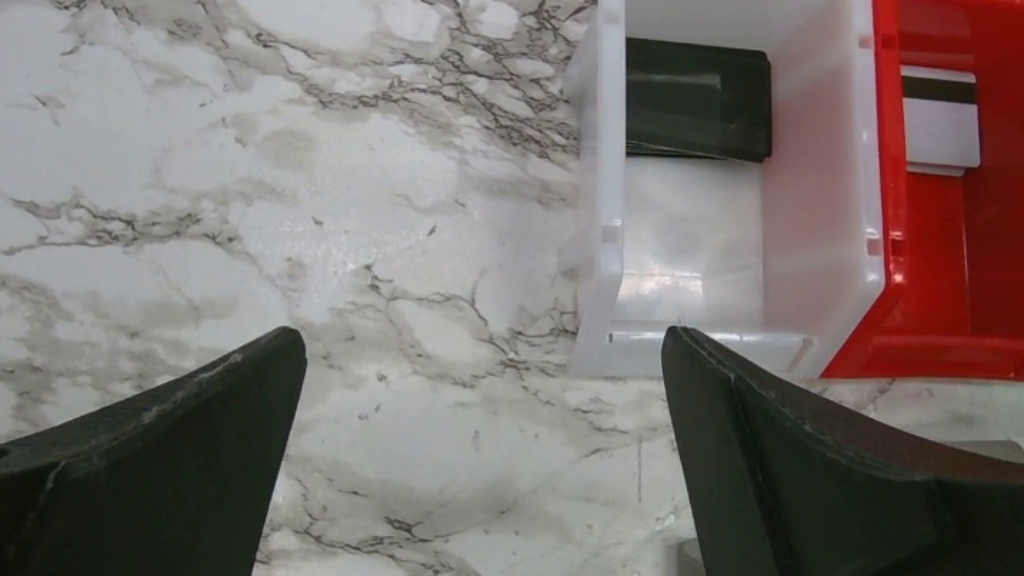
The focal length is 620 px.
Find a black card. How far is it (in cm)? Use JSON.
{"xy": [697, 99], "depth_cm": 31.4}
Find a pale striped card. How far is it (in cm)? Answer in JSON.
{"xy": [936, 120], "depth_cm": 33.1}
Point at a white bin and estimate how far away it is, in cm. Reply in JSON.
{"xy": [819, 199], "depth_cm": 27.9}
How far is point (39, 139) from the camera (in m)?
0.29
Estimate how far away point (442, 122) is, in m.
0.31
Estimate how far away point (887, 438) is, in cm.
8.1
